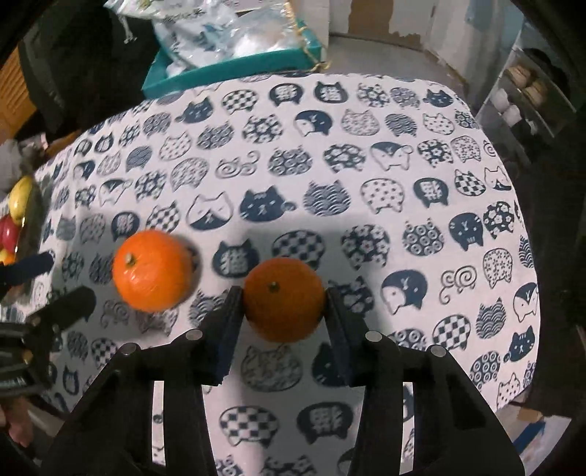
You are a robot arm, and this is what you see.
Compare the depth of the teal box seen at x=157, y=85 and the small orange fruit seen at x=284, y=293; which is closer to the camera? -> The small orange fruit is closer to the camera.
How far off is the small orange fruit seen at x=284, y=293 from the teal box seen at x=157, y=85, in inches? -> Best guess: 17.2 in.
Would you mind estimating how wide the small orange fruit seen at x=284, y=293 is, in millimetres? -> I'd estimate 40 mm.
